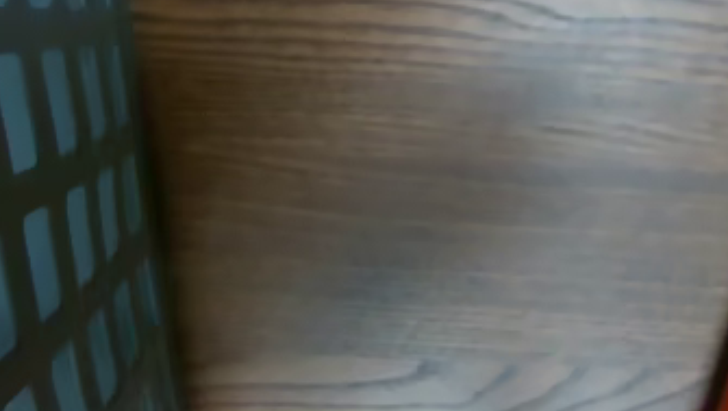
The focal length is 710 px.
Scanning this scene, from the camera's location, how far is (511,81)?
27.7 centimetres

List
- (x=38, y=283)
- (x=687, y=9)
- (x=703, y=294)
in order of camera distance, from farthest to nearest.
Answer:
(x=703, y=294) > (x=687, y=9) > (x=38, y=283)

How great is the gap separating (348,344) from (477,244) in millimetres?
73

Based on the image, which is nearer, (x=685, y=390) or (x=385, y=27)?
(x=385, y=27)

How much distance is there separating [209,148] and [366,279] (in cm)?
8.3

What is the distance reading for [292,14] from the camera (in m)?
0.282

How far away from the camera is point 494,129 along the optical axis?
0.283 m

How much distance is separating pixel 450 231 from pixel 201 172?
0.105m

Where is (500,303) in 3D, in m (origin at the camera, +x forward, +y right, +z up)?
(0.302, 0.060, -0.043)

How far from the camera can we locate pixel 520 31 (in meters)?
0.272

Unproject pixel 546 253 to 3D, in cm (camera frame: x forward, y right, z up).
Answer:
(29.3, 7.8, -2.0)

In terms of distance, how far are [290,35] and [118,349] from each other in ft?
0.427

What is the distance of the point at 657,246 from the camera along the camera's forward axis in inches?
11.27

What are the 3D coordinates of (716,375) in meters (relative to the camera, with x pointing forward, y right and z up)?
(0.297, 0.160, -0.077)

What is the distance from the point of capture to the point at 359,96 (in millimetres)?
287

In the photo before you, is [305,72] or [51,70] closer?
[51,70]

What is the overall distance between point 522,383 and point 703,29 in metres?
0.170

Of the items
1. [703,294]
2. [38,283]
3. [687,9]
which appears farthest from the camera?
[703,294]

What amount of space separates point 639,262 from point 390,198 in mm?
110

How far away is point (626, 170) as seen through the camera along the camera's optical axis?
28.0 cm

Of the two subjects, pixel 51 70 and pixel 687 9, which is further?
pixel 687 9

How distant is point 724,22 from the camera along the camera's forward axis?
0.260m

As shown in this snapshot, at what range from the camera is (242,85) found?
0.958 ft
